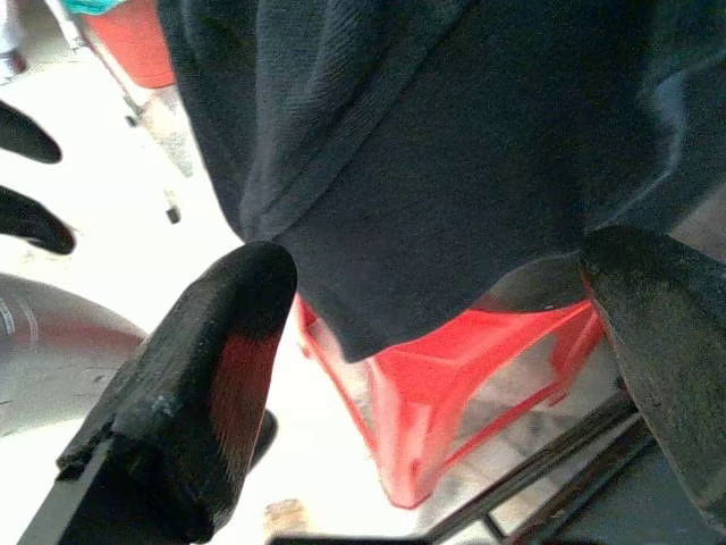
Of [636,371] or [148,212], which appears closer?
[636,371]

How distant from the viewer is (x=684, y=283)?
73 mm

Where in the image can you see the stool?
(453,374)

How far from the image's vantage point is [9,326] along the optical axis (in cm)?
26.3

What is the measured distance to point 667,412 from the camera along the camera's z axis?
77 mm

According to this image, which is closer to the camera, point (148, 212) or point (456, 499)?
point (456, 499)

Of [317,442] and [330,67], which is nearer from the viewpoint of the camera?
[330,67]

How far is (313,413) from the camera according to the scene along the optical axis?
74.7 cm

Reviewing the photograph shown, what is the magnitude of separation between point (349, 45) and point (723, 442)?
0.293 feet

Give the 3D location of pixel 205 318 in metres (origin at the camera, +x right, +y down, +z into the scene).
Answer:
(-0.023, 0.007, 0.066)

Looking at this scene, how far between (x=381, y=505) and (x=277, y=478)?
16.4 cm

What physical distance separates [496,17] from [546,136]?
0.027 metres

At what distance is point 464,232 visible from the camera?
0.381 feet

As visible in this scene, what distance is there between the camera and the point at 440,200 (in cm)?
11.1

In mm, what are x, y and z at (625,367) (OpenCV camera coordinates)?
(51, 19, 88)

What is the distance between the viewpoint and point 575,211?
4.30 inches

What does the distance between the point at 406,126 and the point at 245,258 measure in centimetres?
4.5

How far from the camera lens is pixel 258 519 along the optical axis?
67.4 centimetres
